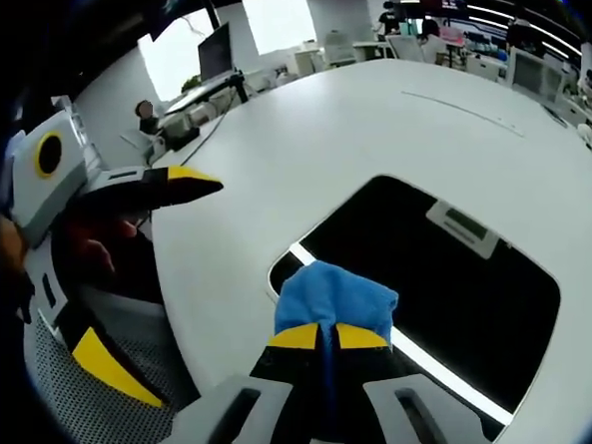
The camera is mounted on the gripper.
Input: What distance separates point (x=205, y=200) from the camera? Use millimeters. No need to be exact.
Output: About 283 millimetres.
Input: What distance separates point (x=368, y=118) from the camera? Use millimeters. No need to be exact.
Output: About 312 millimetres.
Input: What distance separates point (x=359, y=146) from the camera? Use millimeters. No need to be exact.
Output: About 259 millimetres.
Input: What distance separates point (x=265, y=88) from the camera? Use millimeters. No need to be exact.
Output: About 4107 millimetres.
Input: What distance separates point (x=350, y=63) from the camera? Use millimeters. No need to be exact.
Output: About 2541 millimetres.
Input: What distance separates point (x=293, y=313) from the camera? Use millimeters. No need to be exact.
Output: About 128 millimetres.
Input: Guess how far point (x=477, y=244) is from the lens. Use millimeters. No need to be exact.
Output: About 124 millimetres.
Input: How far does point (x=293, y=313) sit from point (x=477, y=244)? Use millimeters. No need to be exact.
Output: About 155 millimetres.
